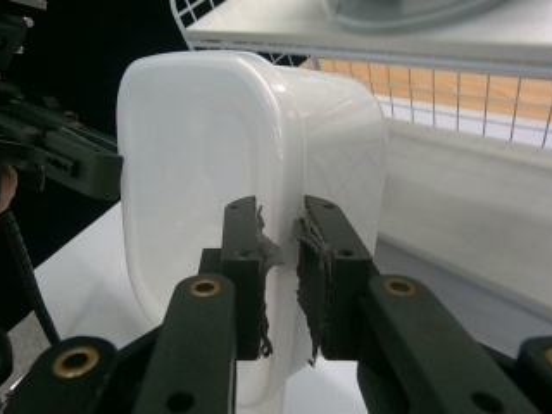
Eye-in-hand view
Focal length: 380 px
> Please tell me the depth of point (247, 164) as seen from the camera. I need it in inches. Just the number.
4.8
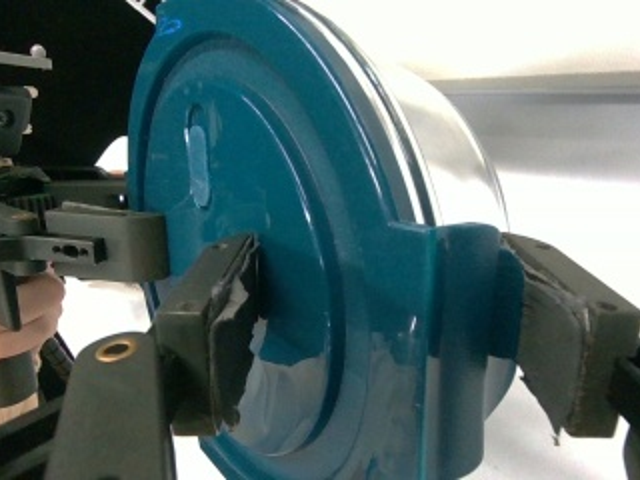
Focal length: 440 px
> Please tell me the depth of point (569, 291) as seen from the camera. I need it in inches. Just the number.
2.7
